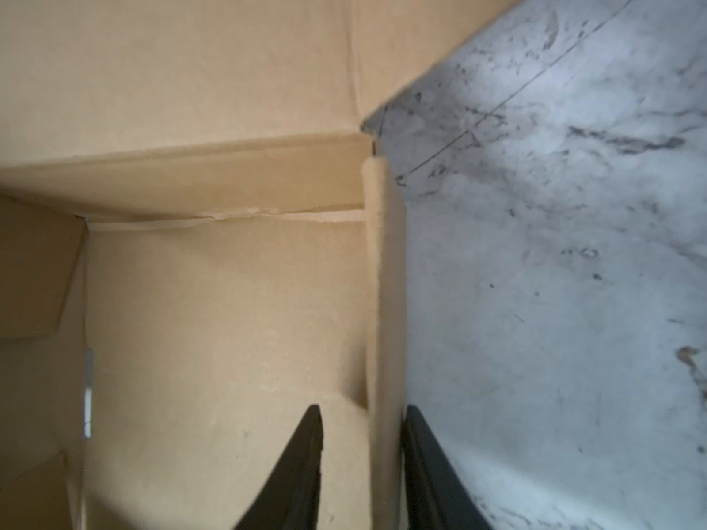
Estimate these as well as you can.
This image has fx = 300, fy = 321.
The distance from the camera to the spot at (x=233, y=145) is 0.063 metres.
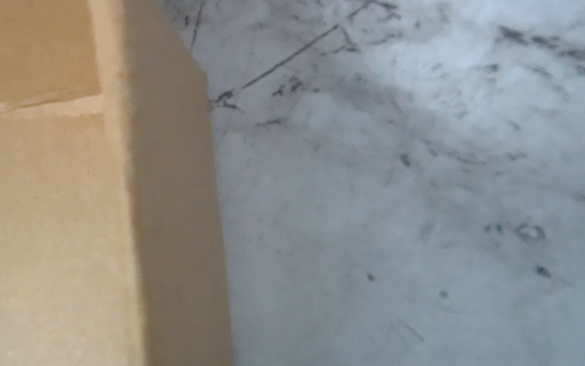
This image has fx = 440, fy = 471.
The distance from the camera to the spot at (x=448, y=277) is 0.099 metres.
